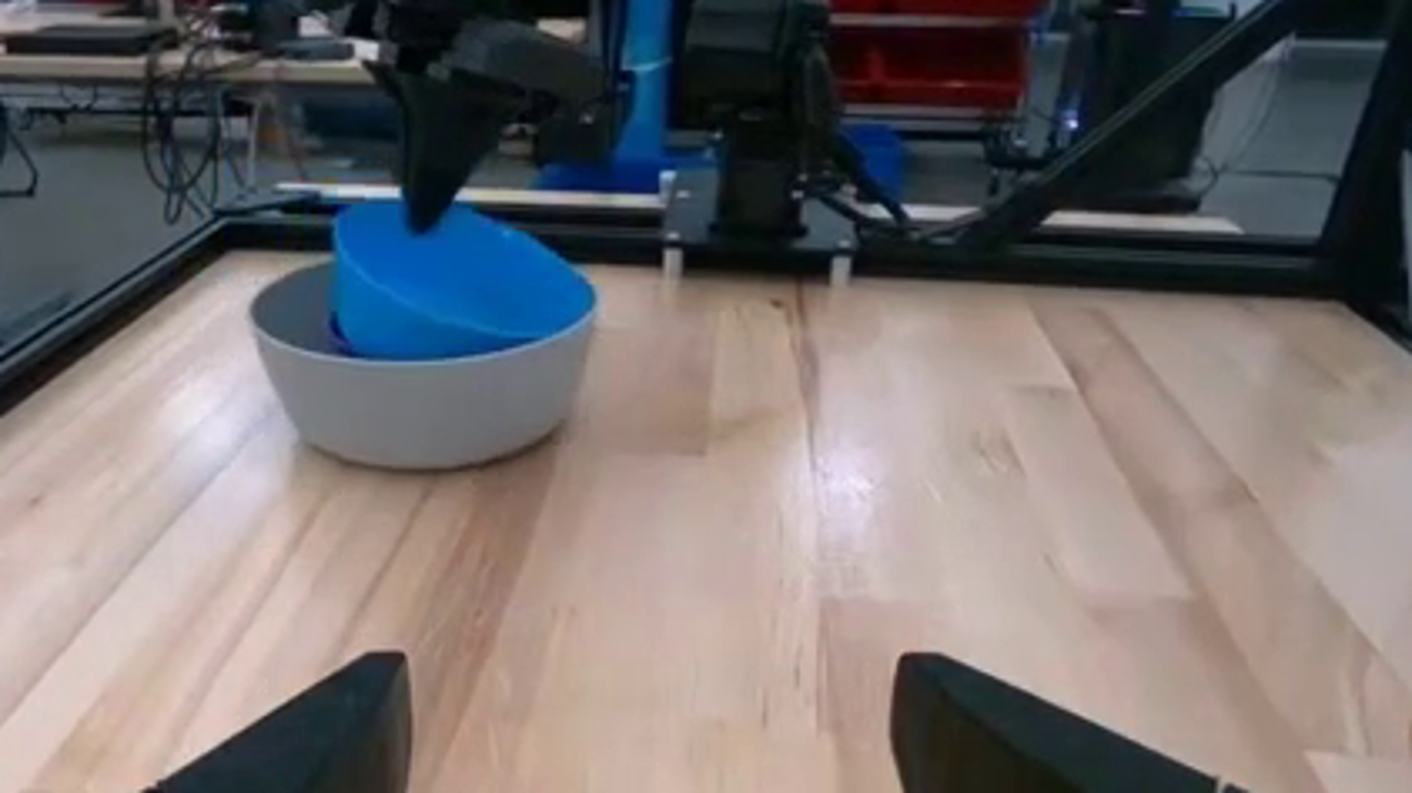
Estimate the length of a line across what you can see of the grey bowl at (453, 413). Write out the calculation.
Real size ~ 14.1 cm
Edges: (259, 349), (571, 405)
Size in pixels = sqrt((571 - 259)**2 + (405 - 349)**2) = 317 px
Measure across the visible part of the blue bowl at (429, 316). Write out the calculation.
Real size ~ 11.9 cm
Edges: (336, 281), (583, 281)
Size in pixels = 583 - 336 = 247 px
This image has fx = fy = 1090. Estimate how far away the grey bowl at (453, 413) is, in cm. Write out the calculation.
Depth = focal length * real size / size in pixels = 1090 * 14.1 / 317 = 48.5 cm
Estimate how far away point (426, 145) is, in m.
0.495
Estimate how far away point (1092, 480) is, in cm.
47.3
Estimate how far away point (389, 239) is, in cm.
50.8
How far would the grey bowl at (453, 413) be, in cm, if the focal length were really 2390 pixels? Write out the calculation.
Depth = focal length * real size / size in pixels = 2390 * 14.1 / 317 = 106.3 cm
